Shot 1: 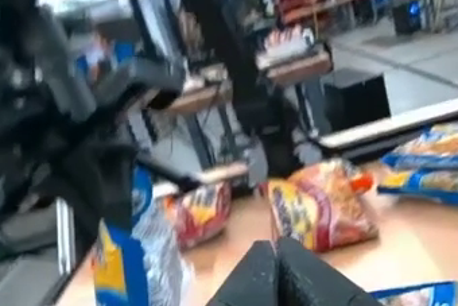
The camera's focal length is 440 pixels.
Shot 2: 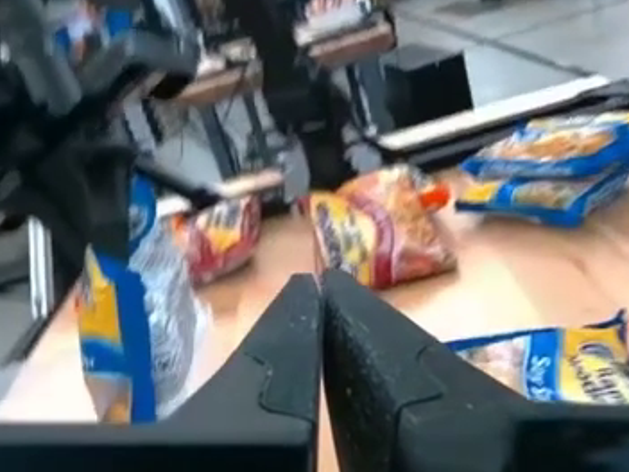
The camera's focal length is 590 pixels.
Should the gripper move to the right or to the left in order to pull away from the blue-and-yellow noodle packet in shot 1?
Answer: right
